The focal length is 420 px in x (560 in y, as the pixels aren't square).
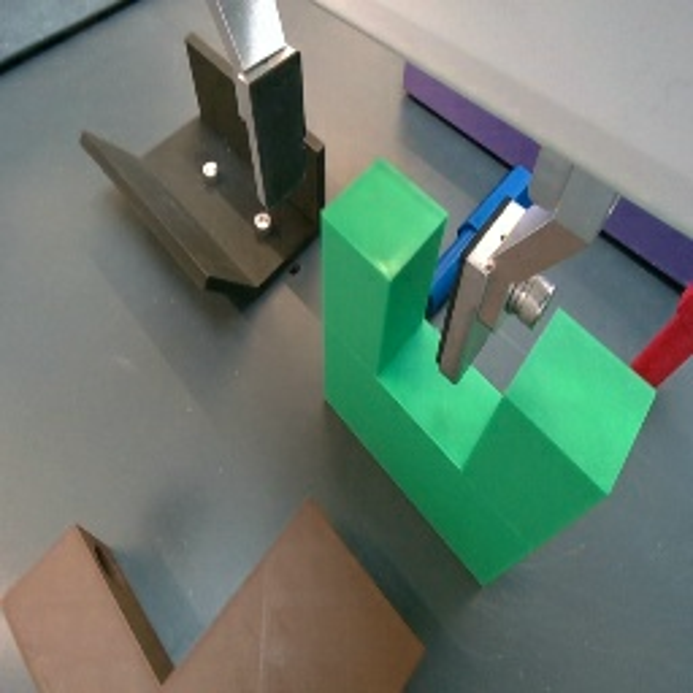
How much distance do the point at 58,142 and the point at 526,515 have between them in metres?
0.342

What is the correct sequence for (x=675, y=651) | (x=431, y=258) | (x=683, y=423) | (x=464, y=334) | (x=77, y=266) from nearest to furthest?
(x=464, y=334) < (x=431, y=258) < (x=675, y=651) < (x=683, y=423) < (x=77, y=266)

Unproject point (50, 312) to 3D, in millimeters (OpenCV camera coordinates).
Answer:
(-165, -14, 240)

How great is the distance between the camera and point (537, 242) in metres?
0.095

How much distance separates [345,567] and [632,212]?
0.756 feet

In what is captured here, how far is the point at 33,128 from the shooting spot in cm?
30.4

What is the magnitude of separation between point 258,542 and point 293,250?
127 millimetres

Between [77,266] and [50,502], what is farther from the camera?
[77,266]

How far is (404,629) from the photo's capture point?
5.93 inches

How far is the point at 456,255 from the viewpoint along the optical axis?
23.8 cm

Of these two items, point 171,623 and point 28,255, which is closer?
point 171,623

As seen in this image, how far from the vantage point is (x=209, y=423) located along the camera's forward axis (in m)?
0.214

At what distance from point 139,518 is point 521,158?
0.280 metres

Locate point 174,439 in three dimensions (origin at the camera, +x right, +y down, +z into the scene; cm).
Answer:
(-8.2, 3.5, 21.0)

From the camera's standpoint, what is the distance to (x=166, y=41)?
1.151 ft

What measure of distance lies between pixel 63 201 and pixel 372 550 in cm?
25.6

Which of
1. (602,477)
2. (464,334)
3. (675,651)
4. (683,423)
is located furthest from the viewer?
(683,423)

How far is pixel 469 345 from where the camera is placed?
0.128 meters

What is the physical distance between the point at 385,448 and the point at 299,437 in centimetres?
4.6

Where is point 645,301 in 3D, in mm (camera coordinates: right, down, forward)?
(184, -20, 250)

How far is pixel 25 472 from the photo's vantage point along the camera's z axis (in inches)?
7.96

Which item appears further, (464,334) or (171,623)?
(171,623)

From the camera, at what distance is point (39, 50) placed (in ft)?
1.127
